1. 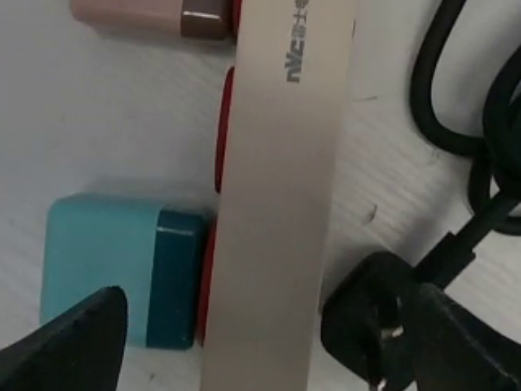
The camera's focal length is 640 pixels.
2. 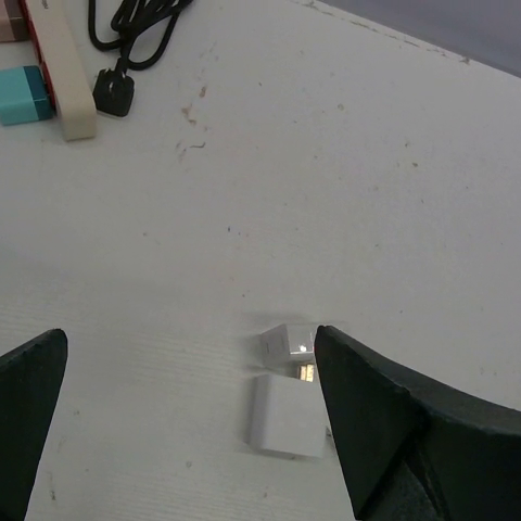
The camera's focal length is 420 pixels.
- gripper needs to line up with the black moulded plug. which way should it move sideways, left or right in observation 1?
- right
